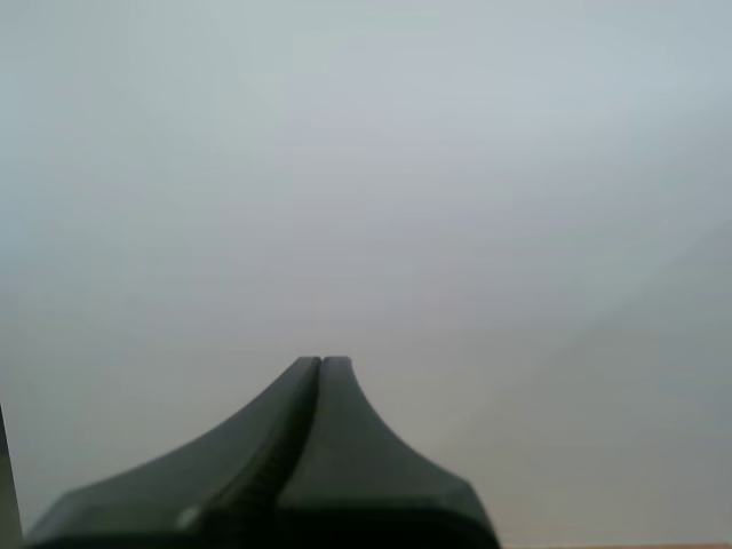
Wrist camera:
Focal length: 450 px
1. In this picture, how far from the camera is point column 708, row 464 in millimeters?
I'd say 575 millimeters.
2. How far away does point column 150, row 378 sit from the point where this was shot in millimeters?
It's 564 millimeters away.
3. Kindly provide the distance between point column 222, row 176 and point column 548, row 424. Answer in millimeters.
Around 515 millimeters, point to point.
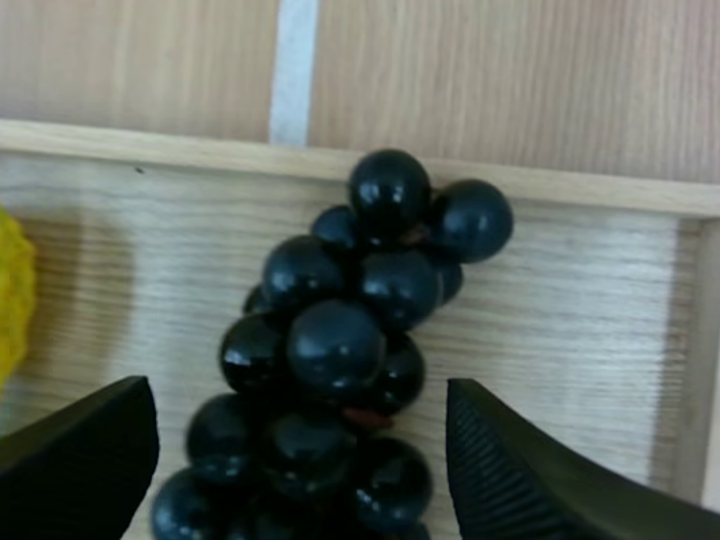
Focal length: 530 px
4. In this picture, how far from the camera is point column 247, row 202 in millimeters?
I'd say 157 millimeters.
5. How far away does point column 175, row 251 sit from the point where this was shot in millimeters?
It's 160 millimeters away.
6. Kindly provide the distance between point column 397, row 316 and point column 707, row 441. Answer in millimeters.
Around 90 millimeters, point to point.
